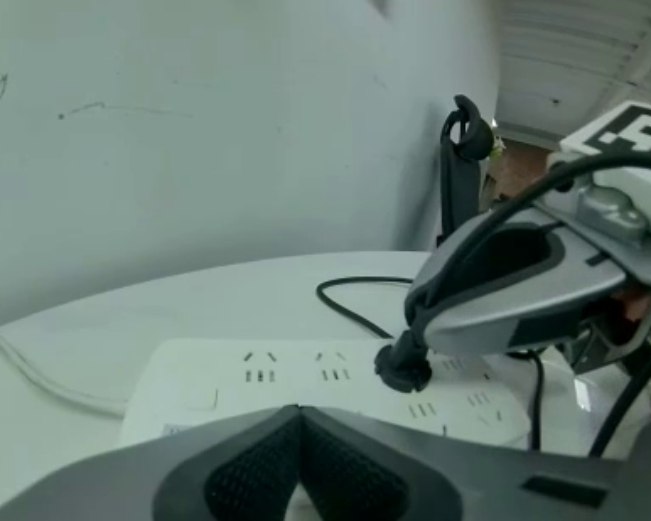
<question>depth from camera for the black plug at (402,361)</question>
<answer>13.9 centimeters</answer>
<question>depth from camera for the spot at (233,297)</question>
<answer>25.1 centimeters</answer>
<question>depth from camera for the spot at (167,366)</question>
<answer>12.4 centimeters</answer>
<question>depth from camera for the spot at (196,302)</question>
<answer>23.1 centimeters</answer>
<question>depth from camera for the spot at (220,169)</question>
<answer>30.0 centimeters</answer>
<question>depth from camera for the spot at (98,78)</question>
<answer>16.1 centimeters</answer>
